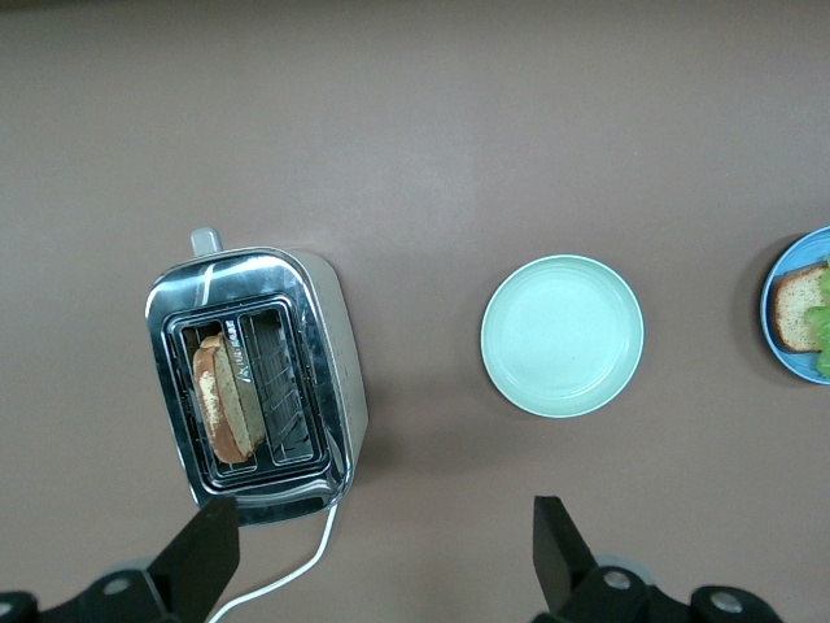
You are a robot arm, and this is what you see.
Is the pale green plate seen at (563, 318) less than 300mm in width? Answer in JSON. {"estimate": true}
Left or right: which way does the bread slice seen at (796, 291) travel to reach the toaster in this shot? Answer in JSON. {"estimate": "left"}
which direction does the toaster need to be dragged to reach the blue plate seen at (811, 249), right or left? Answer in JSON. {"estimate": "right"}
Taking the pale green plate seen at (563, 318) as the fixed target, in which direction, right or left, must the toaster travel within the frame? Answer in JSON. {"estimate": "right"}
